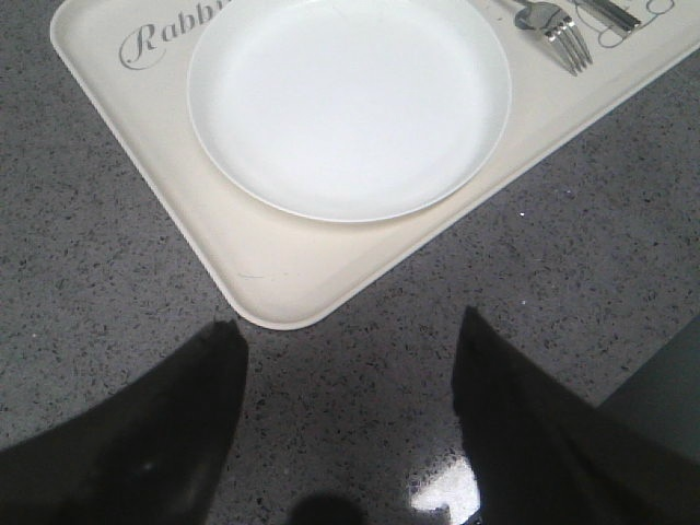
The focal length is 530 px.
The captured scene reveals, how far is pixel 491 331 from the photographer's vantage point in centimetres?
10.9

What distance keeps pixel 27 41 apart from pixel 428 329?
1.020 feet

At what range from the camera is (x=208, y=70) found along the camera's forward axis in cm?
32.0

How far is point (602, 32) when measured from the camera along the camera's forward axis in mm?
347

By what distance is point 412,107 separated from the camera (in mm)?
322

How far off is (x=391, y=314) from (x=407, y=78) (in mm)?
150

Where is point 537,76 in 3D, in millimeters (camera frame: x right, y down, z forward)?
(115, -100, 334)

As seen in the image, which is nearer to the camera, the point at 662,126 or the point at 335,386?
the point at 335,386

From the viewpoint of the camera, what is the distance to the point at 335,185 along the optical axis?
0.301 metres

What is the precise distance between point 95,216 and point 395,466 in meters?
0.204

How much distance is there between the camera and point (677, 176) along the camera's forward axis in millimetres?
306

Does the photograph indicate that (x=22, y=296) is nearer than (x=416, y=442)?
No

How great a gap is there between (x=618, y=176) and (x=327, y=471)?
0.223m

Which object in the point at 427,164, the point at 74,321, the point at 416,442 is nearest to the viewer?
the point at 416,442

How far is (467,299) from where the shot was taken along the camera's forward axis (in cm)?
27.7

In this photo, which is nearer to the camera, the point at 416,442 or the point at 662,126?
the point at 416,442

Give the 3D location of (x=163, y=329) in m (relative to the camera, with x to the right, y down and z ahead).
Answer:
(-0.094, 0.046, 0.271)

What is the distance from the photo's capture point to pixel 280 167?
305mm

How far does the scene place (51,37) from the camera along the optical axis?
330 millimetres

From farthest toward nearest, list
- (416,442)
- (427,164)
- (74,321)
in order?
(427,164) > (74,321) > (416,442)

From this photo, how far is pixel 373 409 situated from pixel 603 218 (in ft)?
0.533

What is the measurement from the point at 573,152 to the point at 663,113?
0.209ft

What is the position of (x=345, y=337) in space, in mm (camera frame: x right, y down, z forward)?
(-3, 50, 269)
